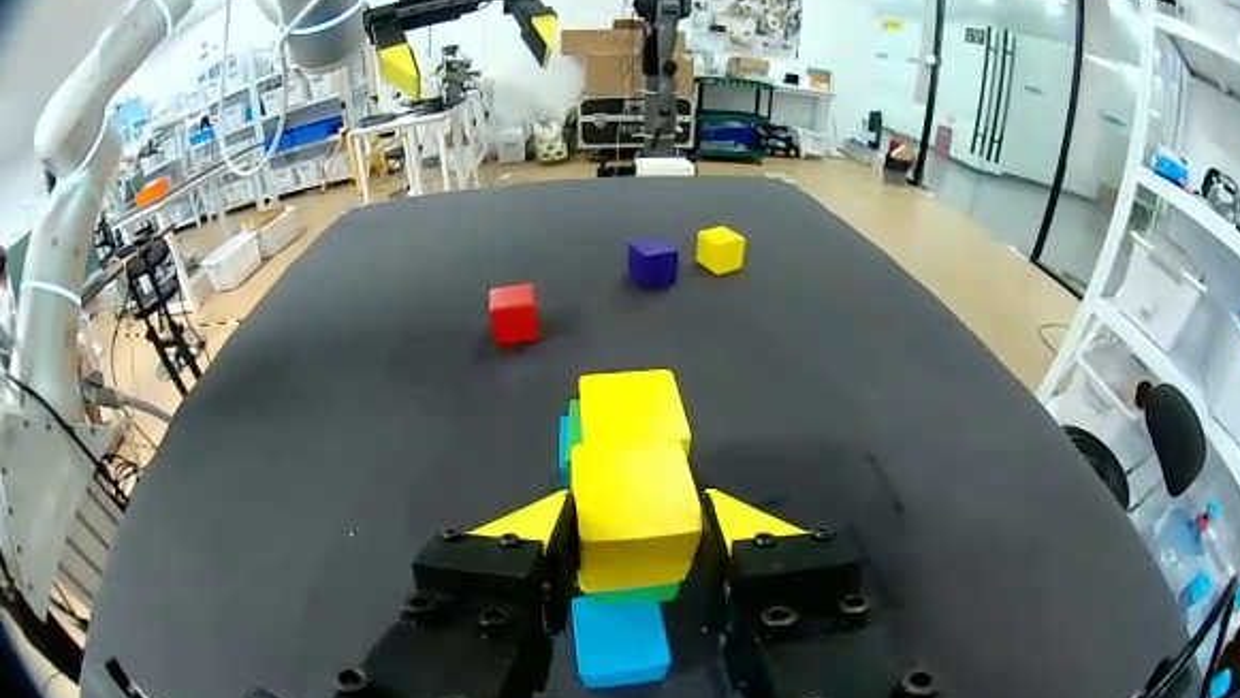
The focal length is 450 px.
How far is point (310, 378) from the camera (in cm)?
25.4
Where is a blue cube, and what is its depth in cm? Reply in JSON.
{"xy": [620, 637], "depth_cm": 12.2}
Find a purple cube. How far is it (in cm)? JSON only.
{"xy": [652, 252], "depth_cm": 35.3}
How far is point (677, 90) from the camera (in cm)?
340.3
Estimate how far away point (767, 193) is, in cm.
59.3
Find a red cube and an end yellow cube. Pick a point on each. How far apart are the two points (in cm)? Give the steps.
Red cube: pixel (515, 316), depth ≈ 29.1 cm
End yellow cube: pixel (624, 406), depth ≈ 13.2 cm
Difference across the image ≈ 8.9 cm
Depth difference = 29.1 − 13.2 = 15.9 cm
Distance = √(difference across the image² + depth difference²) = √(8.9² + 15.9²) = 18.2 cm
